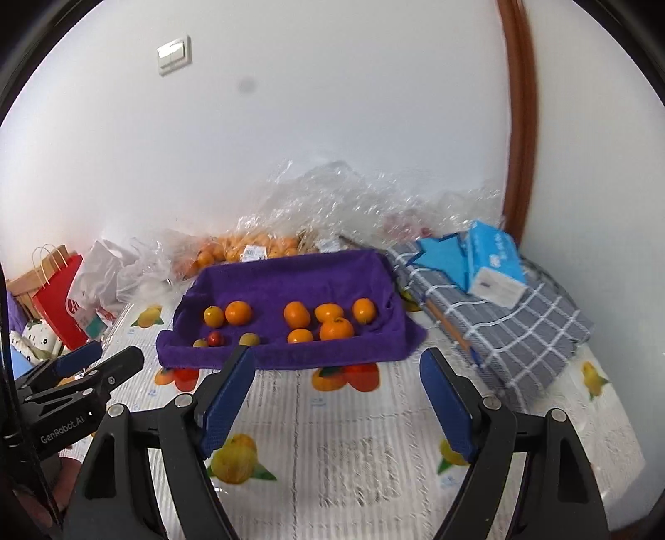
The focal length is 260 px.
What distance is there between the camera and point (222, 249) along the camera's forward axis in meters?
0.539

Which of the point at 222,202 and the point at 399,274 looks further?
the point at 222,202

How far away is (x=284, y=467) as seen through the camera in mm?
206

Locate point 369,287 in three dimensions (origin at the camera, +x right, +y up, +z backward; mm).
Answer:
(52, -8, -415)

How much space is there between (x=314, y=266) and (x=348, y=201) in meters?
0.170

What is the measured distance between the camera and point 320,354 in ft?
0.997

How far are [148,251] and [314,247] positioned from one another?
32.5cm

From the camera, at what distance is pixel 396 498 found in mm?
172

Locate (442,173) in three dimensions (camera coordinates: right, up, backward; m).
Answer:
(0.246, 0.259, -0.529)

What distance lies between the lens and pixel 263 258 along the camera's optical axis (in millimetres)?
498

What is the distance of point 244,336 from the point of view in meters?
0.326

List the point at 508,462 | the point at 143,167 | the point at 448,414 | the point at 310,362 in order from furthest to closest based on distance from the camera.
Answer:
the point at 143,167, the point at 310,362, the point at 448,414, the point at 508,462

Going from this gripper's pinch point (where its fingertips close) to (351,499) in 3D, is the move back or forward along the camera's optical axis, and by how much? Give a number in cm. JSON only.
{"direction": "forward", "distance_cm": 4.7}

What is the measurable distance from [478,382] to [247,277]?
1.369 ft

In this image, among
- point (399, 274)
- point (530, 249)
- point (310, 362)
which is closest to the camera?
point (310, 362)

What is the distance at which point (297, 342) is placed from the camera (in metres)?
0.302

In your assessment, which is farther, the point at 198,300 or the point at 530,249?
the point at 530,249

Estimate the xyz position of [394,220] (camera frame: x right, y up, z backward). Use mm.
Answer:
(122, 133, -531)

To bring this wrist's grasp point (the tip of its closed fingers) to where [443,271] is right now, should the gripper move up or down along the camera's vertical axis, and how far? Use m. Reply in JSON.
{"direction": "up", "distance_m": 0.055}

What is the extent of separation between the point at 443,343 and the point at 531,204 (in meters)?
0.486

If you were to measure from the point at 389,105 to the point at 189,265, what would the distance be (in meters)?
0.542

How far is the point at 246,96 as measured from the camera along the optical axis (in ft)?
1.351

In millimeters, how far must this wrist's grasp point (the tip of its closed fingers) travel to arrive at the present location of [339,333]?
184

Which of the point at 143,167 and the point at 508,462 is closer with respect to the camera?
the point at 508,462

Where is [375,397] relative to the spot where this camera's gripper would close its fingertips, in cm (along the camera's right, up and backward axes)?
(4.2, -9.6, -14.4)

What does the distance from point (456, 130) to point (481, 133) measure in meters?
0.072

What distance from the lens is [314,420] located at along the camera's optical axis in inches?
10.02
